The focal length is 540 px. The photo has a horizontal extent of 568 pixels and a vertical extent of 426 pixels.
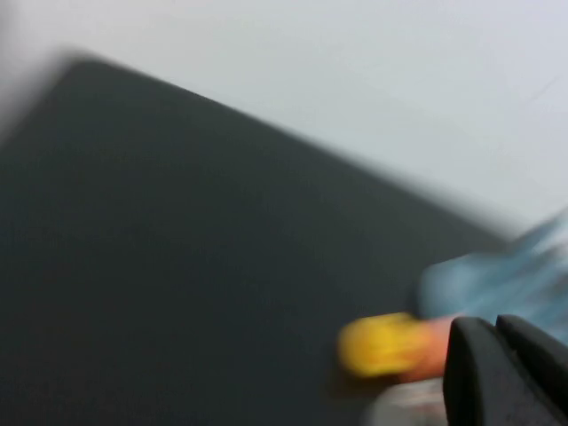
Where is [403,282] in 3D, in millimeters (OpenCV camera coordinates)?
(120, 66, 551)

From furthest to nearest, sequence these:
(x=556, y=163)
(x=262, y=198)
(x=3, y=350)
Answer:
1. (x=556, y=163)
2. (x=262, y=198)
3. (x=3, y=350)

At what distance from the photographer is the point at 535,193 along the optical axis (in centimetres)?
75.9

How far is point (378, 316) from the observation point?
492 mm

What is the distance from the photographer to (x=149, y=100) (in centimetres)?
59.3

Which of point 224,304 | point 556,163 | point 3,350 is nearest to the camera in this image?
point 3,350

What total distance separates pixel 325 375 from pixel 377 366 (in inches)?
2.06

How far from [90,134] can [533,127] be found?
53.4cm

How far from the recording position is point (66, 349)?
32.9cm

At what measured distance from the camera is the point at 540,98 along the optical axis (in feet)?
2.21

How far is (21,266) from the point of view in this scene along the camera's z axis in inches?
14.20

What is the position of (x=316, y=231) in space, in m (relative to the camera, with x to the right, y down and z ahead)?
(0.031, 0.013, 0.546)

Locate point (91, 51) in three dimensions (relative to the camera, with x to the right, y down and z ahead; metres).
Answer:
(-0.213, -0.184, 0.599)

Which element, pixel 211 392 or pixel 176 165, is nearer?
pixel 211 392

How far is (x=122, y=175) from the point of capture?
0.48 meters

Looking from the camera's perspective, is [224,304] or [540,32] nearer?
[224,304]

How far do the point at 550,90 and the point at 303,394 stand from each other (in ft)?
1.65

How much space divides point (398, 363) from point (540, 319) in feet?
0.85

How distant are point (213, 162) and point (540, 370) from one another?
485 mm

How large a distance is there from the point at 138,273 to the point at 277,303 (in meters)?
0.11

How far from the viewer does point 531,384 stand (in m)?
0.09

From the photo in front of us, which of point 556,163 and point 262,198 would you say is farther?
point 556,163

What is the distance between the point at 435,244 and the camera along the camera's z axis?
635 mm
